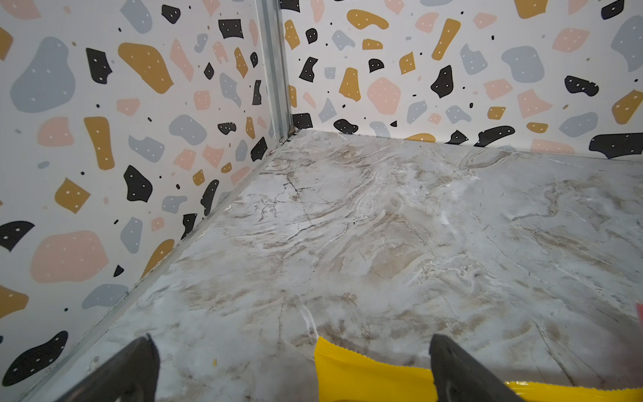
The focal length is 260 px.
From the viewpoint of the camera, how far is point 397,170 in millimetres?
386

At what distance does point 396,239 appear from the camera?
11.05 inches

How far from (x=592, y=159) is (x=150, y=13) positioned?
1.923 feet

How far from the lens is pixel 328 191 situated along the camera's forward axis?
1.164 ft

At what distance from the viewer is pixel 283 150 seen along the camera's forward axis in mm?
454

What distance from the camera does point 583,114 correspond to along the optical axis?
405 millimetres

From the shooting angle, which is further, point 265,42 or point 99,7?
point 265,42

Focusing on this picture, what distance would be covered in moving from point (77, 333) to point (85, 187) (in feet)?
0.47

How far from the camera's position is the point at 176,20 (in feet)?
1.01

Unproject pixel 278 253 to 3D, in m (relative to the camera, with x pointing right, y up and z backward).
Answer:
(-0.048, -0.053, -0.270)

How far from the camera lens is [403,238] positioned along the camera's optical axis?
282 mm

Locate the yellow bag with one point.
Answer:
[372, 376]

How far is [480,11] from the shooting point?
0.38 m

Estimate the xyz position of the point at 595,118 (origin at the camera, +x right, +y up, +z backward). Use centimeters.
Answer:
(38.3, 10.9, -40.3)

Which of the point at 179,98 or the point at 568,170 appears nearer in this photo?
the point at 179,98

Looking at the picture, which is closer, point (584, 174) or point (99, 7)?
point (99, 7)

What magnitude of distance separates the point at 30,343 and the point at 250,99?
1.330 feet

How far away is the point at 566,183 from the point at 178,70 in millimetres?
502
